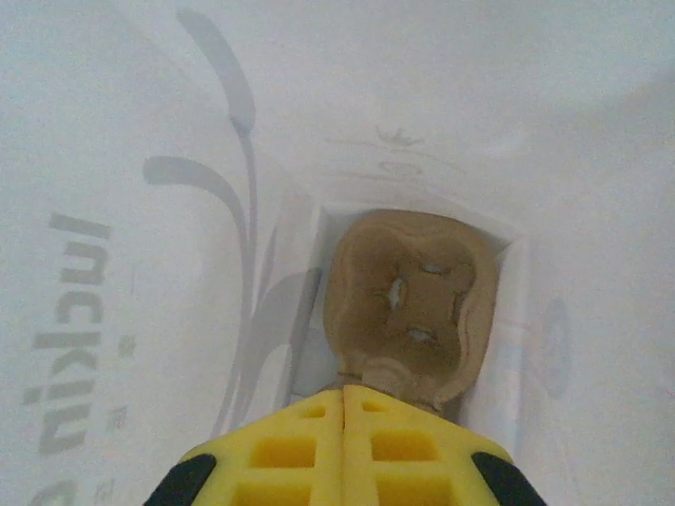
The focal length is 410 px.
At what distance from the camera does point (359, 445) appear? (Unit: cm) 6.6 centimetres
Distance from point (451, 447) to point (359, 445)? (Unit: cm) 1.5 centimetres
i need the depth for point (451, 447)
(Unit: cm) 6.5 centimetres
So how far away from us is point (314, 458) in this picture? (Unit: cm) 6.4 centimetres
What is the distance between the camera and point (275, 434)? (Unit: cm) 7.1 centimetres
Please estimate how far point (299, 433) lies from point (246, 469). (Unit: cm) 1.3 centimetres
Length of the straight line joining point (372, 432) and point (314, 458)? (Unit: cm) 1.2 centimetres
